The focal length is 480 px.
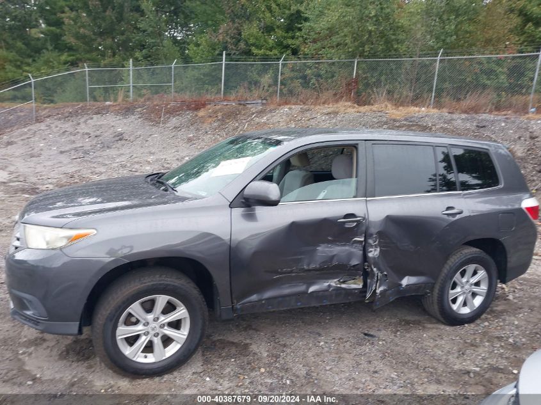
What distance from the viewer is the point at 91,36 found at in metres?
29.0

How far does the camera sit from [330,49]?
17391 mm

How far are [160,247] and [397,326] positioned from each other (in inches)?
95.1

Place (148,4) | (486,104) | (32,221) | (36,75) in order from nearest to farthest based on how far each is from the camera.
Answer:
(32,221) < (486,104) < (36,75) < (148,4)

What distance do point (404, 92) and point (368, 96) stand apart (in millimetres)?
1220

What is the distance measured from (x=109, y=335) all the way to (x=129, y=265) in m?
0.50

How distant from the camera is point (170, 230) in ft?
11.2

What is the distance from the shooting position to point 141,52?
2886 centimetres

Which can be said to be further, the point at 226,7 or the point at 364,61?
the point at 226,7

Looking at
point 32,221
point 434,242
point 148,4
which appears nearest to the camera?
point 32,221

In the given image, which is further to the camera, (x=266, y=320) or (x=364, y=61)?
(x=364, y=61)

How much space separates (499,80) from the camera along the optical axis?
13.8m

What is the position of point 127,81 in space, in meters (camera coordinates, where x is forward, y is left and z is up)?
(19.69, 5.90, 5.00)

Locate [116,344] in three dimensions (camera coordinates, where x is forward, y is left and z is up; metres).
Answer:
(3.35, 1.08, -1.00)

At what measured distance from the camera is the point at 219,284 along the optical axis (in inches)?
140

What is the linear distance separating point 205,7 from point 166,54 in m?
3.66

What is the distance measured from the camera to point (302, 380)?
3570mm

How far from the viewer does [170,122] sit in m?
17.0

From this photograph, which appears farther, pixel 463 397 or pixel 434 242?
pixel 434 242

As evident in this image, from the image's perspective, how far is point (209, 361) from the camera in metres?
3.77

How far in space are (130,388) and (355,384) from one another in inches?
64.4

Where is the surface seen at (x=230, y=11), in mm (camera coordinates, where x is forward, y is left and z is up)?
(23312, 1974, 9369)

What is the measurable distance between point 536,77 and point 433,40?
12.7 feet
